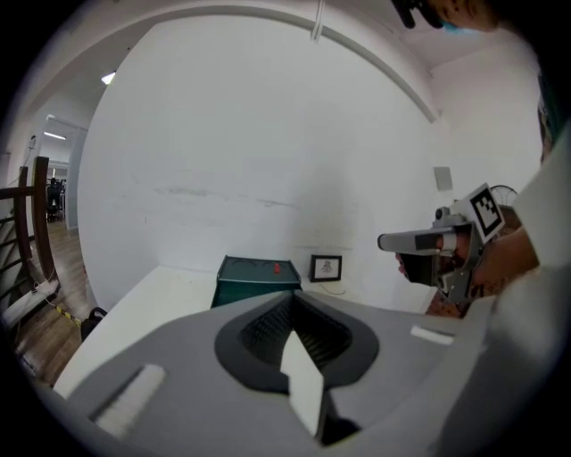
What's the distance from my viewpoint to the box at pixel (x=257, y=279)?
Answer:
357 millimetres
Is point (x=202, y=234) in front of point (x=388, y=130), as seen from the camera? Answer yes or no.
Answer:
yes
How distant is the box at pixel (x=257, y=279) from point (x=190, y=266)?
Answer:
267 millimetres
Checking: how far is point (x=370, y=205) from my camera right now?
Answer:
575 millimetres
How far from the camera would you say point (x=240, y=287) is?
Answer:
336 millimetres
From this vantage point, how far off is point (x=254, y=191)?
Answer:
429 millimetres
How much distance separates the camera from point (x=233, y=173)?
Answer:
399 millimetres
Check whether the distance from the camera to point (x=190, y=266) is below 300 millimetres. Answer yes or no.
Answer:
no
